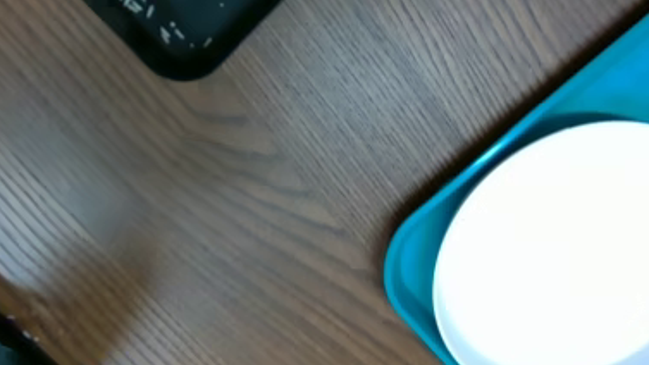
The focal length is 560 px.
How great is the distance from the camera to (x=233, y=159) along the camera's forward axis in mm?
333

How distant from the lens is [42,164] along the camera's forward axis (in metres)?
0.314

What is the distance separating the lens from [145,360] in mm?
358

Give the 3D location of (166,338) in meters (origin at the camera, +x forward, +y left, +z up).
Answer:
(0.357, 0.106, -0.104)

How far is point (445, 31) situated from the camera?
33.4 cm

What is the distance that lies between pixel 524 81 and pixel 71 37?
0.260 metres

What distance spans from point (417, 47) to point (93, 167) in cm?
20.1

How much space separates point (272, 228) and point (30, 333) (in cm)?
17.6

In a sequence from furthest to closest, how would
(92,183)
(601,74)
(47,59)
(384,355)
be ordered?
(384,355) → (601,74) → (92,183) → (47,59)

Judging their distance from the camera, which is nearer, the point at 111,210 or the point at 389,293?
the point at 111,210

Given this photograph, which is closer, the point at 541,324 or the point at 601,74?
the point at 601,74

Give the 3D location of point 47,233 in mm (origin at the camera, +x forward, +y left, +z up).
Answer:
(325, 172, -31)

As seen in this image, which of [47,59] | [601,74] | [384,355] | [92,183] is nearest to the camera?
[47,59]

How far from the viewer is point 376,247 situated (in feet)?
1.190

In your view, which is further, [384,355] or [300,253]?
[384,355]

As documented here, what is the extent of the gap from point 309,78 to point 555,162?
0.157 meters

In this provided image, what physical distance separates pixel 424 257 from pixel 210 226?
0.447 ft

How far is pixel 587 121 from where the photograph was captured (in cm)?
36.0

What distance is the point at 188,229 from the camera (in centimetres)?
33.9

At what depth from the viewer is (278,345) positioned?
37.1 cm

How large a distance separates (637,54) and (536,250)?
4.97 inches

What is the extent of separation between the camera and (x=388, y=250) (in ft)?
1.149

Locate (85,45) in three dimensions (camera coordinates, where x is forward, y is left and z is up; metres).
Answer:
(0.302, 0.134, 0.077)
